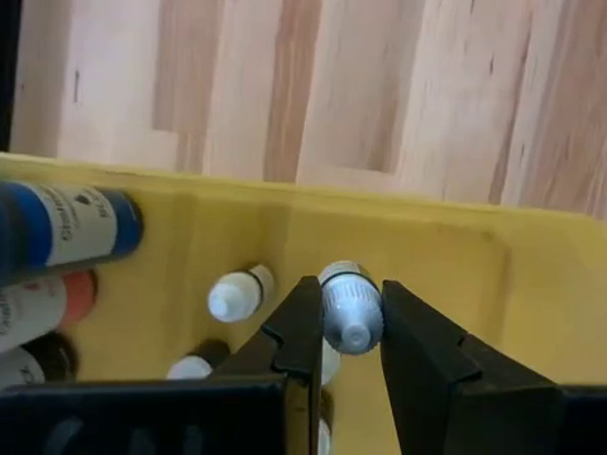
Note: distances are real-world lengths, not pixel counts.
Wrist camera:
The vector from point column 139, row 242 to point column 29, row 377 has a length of 7.0 cm.
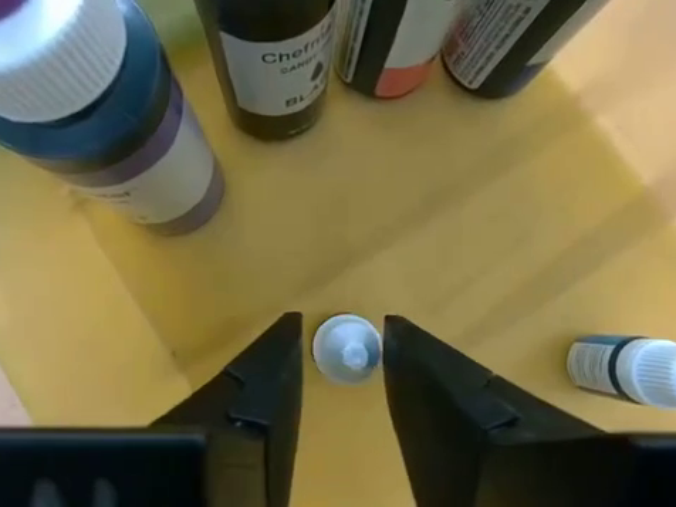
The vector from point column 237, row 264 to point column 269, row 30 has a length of 7.6 cm.
